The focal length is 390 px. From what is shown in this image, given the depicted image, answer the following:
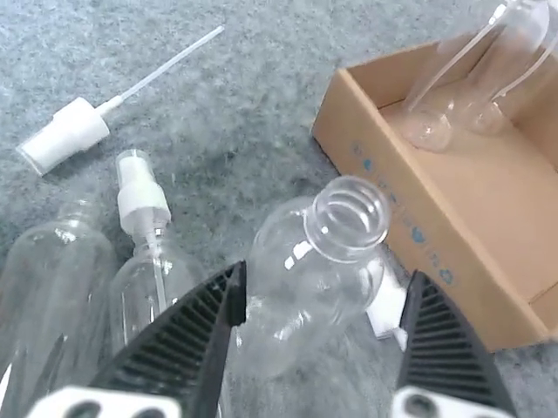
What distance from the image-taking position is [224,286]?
11.8cm

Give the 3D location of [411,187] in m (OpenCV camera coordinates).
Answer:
(0.058, -0.010, 0.185)

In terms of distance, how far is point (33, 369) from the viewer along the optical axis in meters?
0.144

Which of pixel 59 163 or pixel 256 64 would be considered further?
pixel 256 64

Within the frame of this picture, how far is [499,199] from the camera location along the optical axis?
0.825 feet

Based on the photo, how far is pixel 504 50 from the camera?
23.4 cm

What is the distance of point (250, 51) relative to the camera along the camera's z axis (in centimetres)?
27.7

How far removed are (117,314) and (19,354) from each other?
0.131 feet

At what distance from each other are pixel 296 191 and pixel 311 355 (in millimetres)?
90

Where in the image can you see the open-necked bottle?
(335, 252)

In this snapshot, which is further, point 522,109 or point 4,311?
point 522,109

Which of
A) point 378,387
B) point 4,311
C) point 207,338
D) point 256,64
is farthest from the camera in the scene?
point 256,64

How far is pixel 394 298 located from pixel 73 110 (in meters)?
0.192

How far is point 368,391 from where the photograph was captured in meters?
0.185

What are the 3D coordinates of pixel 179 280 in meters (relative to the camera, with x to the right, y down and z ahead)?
(-0.047, 0.031, 0.171)

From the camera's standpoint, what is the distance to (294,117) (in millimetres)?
255

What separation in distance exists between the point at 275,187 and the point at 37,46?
174 millimetres

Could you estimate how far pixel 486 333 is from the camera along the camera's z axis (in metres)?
0.180
